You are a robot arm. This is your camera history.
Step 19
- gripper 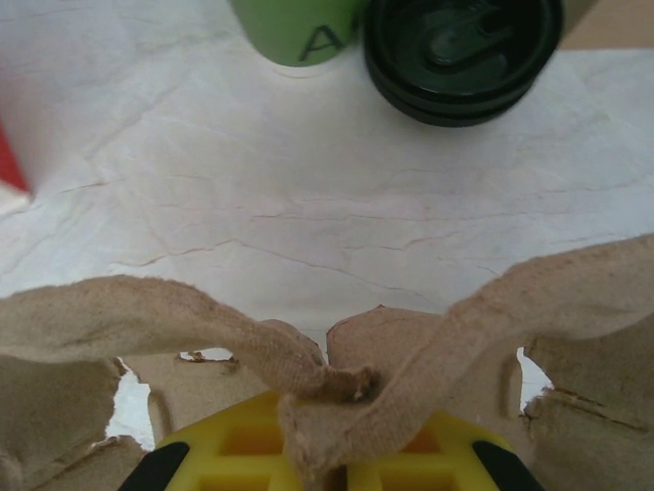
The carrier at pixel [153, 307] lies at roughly 6 cm from the camera.
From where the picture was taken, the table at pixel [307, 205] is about 21 cm away.
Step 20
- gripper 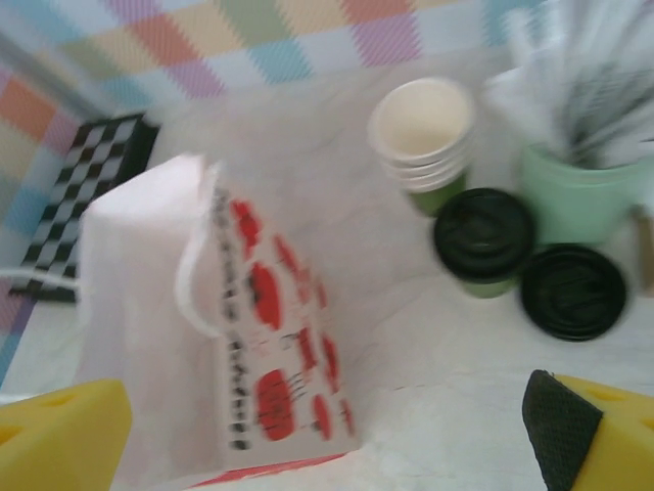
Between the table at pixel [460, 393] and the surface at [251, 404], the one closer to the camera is the surface at [251, 404].
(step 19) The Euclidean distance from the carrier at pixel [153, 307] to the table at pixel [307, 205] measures 16 cm.
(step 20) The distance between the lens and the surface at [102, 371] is 28 cm.
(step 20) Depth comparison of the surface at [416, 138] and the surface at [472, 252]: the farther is the surface at [416, 138].
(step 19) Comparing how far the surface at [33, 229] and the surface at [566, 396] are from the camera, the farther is the surface at [33, 229].
